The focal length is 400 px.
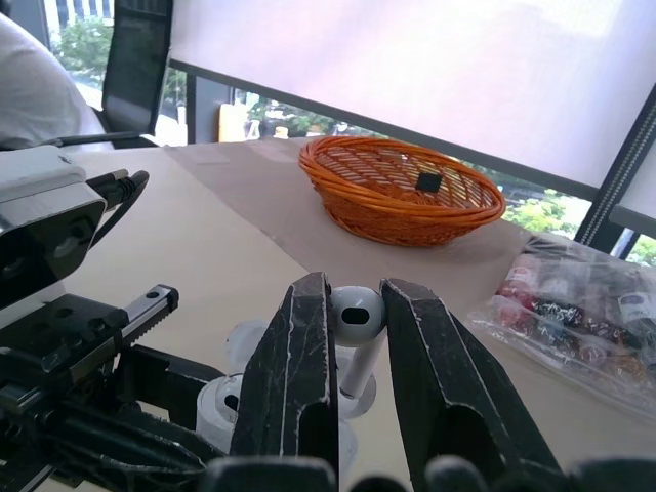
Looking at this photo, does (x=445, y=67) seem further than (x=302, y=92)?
No

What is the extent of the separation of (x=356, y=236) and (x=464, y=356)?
1.428 feet

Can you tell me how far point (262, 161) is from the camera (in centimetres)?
68.5

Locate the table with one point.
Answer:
(205, 246)

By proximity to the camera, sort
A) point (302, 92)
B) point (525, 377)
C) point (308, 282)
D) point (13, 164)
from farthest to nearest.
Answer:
1. point (302, 92)
2. point (525, 377)
3. point (13, 164)
4. point (308, 282)

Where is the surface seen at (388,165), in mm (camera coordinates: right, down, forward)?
(91, -126, 621)

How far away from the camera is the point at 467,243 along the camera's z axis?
1.738 ft

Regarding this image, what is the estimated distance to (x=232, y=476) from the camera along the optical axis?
0.151ft

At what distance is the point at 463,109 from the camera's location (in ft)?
2.579

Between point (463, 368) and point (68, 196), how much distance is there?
0.133 meters

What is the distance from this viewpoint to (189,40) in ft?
3.958

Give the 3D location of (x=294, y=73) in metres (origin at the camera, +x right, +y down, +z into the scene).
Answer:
(-0.089, -0.433, 0.995)

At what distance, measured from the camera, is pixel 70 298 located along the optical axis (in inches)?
6.04

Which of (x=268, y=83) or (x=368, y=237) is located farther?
(x=268, y=83)

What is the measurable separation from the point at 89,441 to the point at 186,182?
48.7cm

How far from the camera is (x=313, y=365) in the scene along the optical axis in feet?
0.204

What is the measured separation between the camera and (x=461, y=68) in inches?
30.48

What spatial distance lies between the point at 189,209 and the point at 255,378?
46.6cm

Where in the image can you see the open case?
(212, 410)
